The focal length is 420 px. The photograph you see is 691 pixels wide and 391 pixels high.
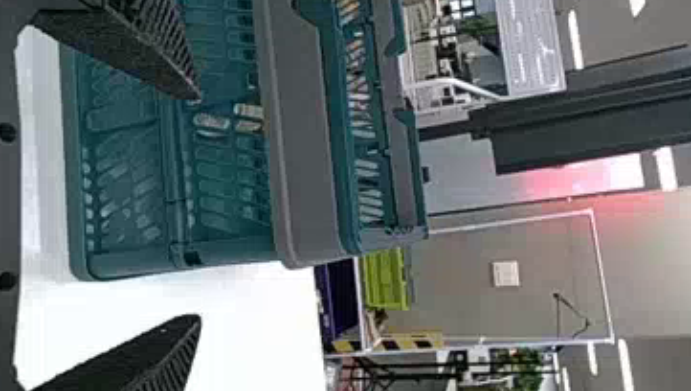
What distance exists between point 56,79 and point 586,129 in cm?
152.6

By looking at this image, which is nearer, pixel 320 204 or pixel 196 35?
pixel 320 204

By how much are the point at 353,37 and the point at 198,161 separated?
362 millimetres

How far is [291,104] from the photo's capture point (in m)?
0.288

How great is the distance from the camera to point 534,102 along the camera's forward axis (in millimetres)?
1429

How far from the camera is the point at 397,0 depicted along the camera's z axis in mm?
580

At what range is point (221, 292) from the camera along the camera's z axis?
52.3 cm

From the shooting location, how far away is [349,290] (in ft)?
6.939

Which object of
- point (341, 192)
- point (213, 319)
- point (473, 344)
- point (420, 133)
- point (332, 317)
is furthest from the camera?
point (473, 344)

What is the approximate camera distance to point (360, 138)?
1.896 ft

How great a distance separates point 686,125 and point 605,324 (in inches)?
38.43

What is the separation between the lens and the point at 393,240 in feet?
1.279

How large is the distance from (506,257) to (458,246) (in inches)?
9.96

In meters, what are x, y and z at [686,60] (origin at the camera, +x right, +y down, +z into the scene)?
(1.156, -0.459, 1.348)

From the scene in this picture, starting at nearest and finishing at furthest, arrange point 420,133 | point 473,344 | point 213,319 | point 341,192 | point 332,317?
point 341,192, point 213,319, point 420,133, point 332,317, point 473,344

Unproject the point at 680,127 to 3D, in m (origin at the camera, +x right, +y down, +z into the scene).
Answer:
(1.137, -0.232, 1.344)

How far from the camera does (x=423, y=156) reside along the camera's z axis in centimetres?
231.8

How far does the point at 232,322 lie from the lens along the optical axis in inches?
21.14

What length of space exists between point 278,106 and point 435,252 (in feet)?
6.819

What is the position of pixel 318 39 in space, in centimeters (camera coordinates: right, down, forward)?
(-1.8, -10.6, 28.6)

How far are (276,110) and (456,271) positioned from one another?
2.077 meters

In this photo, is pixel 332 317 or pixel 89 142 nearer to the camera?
pixel 89 142

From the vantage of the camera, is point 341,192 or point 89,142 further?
point 89,142
